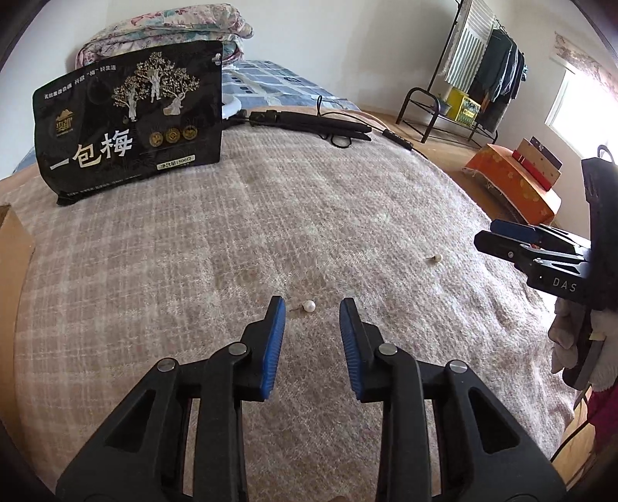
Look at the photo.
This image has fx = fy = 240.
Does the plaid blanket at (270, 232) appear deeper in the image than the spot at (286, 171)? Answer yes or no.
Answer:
no
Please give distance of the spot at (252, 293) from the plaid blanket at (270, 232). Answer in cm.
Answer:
6.1cm
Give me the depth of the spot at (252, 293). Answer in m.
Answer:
0.164m
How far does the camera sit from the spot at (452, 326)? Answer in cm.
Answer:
17.5cm
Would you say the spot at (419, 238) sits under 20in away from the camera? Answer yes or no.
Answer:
yes
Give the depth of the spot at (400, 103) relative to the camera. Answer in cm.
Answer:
178.5cm
